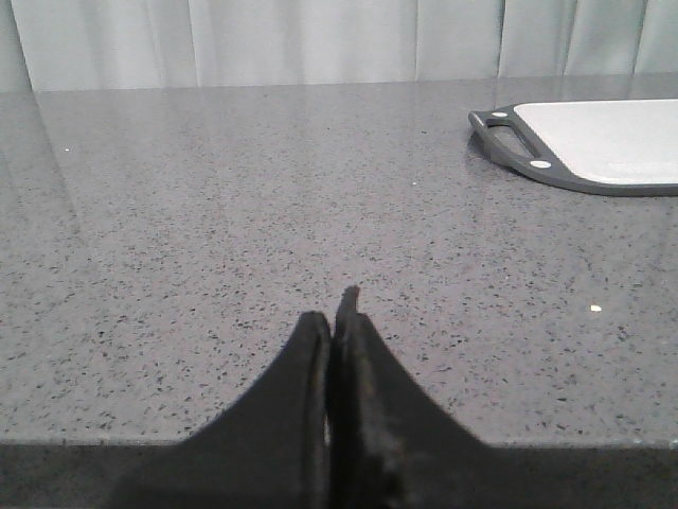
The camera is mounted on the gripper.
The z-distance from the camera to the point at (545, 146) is 44 cm.
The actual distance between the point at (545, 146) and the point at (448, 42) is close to 34 cm.
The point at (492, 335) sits 24 cm from the camera.
